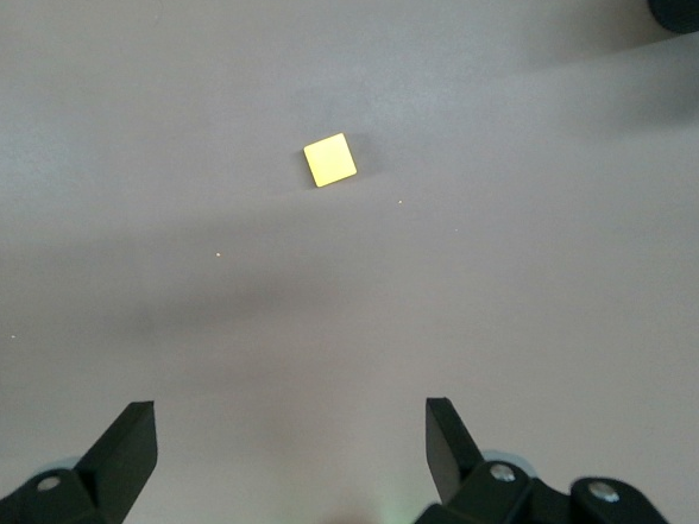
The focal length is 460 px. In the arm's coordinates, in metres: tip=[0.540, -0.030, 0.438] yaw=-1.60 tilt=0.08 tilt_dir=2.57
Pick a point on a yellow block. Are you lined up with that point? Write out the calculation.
Yellow block: at (331, 161)
Going straight down, the gripper lands at: (322, 225)
Error right in the image: about 0.013 m
Error up in the image: about 0.083 m
Image right, in the arm's axes = (cos(yaw), sin(yaw)) = (cos(-1.60), sin(-1.60)) = (-0.029, -1.000)
Image up, in the arm's axes = (-sin(yaw), cos(yaw)) = (1.000, -0.029)
Move = error right * image right + error up * image up = 0.013 * (-0.029, -1.000) + 0.083 * (1.000, -0.029) = (0.083, -0.015) m
New position = tip + move = (0.540, -0.030) + (0.083, -0.015) = (0.623, -0.045) m
Length of the move = sqrt(0.083^2 + (-0.015)^2) = 0.084 m
Lined up (within 0.02 m)? 0.084 >= 0.02, so no
